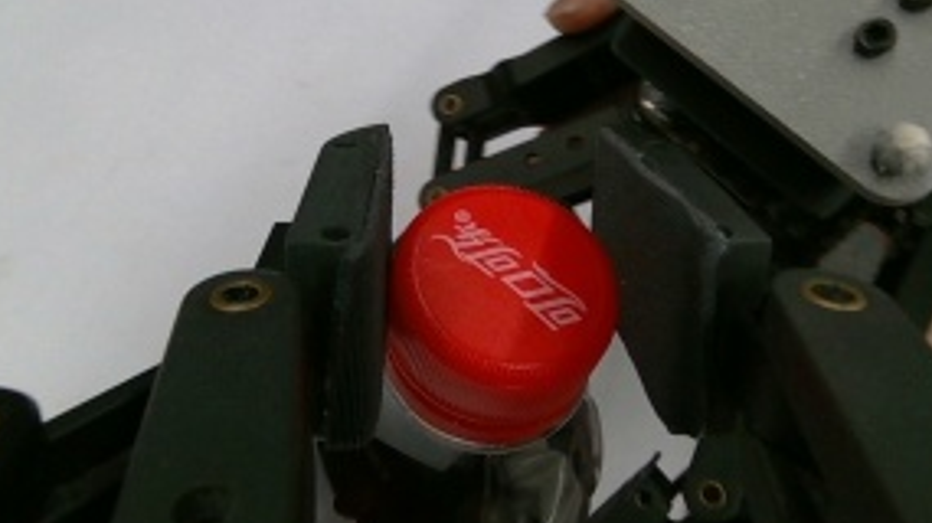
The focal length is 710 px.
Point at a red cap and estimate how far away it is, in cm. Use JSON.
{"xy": [505, 286], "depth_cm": 9.3}
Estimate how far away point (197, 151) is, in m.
0.324
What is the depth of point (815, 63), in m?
0.095
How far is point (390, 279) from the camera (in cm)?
9.5
